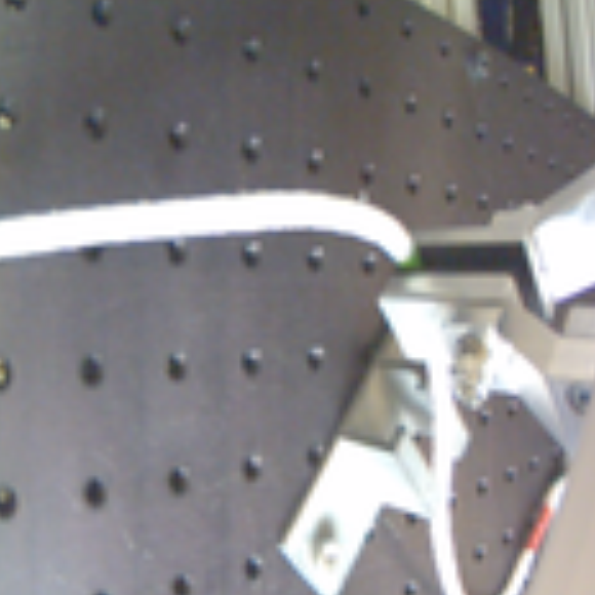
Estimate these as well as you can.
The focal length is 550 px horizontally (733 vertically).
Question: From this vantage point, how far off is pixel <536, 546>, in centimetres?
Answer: 25.5

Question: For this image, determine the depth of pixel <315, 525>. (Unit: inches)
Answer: 6.6

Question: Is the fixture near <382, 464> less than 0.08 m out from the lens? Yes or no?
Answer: no

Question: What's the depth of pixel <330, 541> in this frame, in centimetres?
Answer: 17.2

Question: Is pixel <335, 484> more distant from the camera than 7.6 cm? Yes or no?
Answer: yes

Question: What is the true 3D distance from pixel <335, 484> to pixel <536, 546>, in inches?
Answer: 5.8

